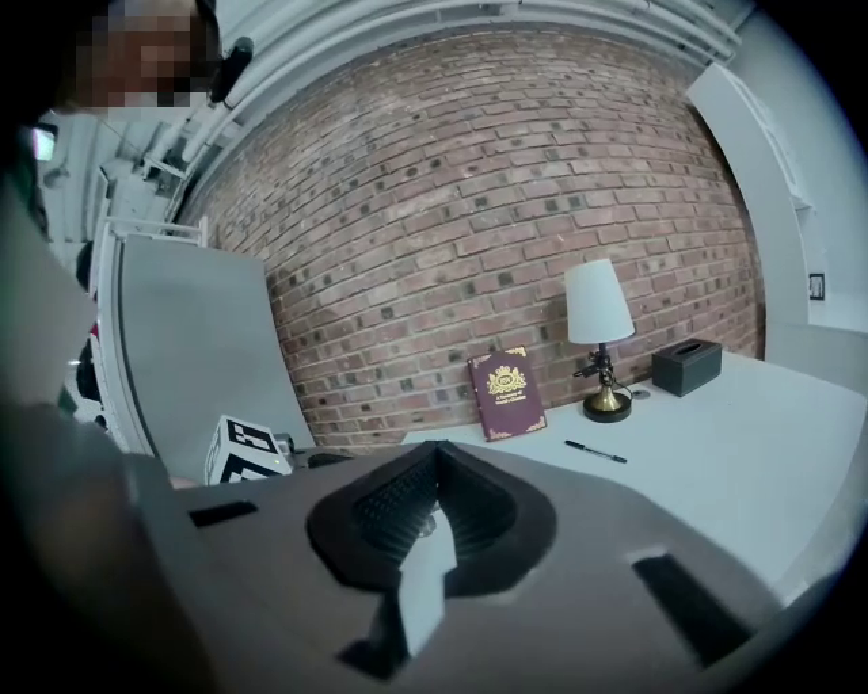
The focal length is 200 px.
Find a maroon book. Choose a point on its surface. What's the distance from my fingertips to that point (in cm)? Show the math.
Where the fingertips would meet: pixel (422, 435), depth ≈ 10.7 cm
Maroon book: pixel (507, 396), depth ≈ 48.9 cm
Ahead = object depth − fingertip depth = 48.9 − 10.7 = 38.2 cm
Right of the fingertips ≈ 19.0 cm
Down from the fingertips ≈ 9.1 cm
Straight-line distance = √(ahead² + right² + down²) = √(38.2² + 19.0² + 9.1²) = 43.6 cm
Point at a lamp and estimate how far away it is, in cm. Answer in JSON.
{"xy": [598, 315], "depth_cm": 36.5}
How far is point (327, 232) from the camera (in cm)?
61.7
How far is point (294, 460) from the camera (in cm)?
18.8
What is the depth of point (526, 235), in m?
0.510
